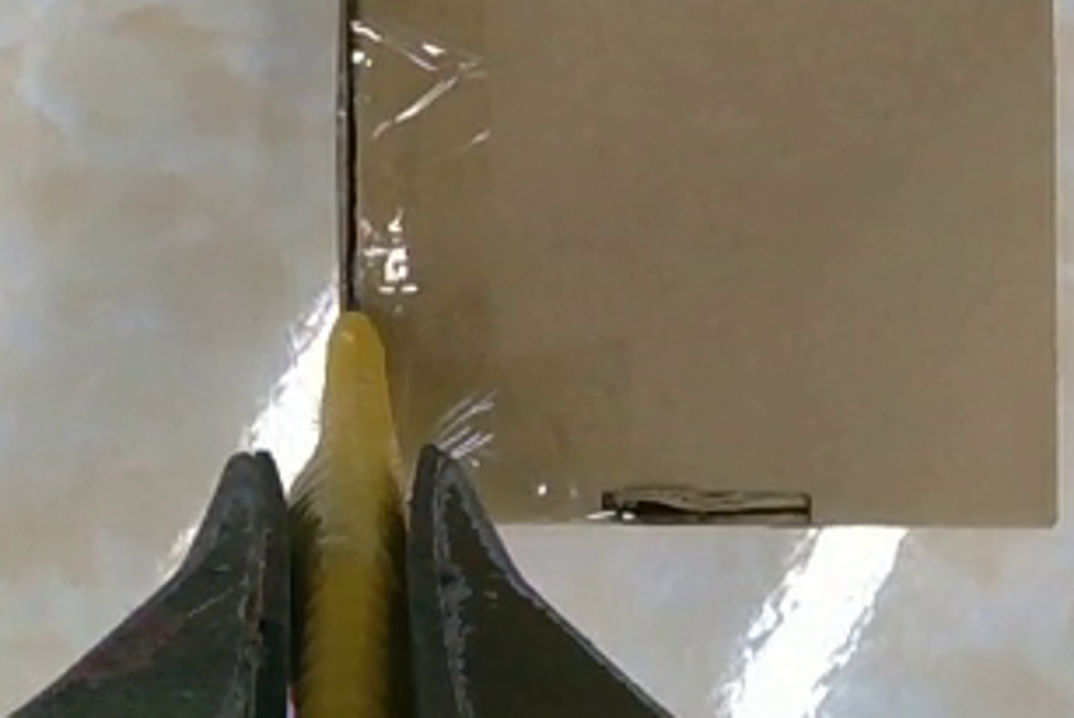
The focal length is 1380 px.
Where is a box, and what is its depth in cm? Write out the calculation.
Position in the image: (701, 113)
Endpoints: (344, 143), (1051, 143)
Span in the image = 1051 − 344 = 707 px
Actual span ≈ 10.1 cm
Distance from the camera = focal length × actual span / span in the image = 1380 × 10.1 / 707 = 19.7 cm
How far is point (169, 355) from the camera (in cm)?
26.0
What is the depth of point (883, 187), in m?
0.20
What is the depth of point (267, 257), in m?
0.26
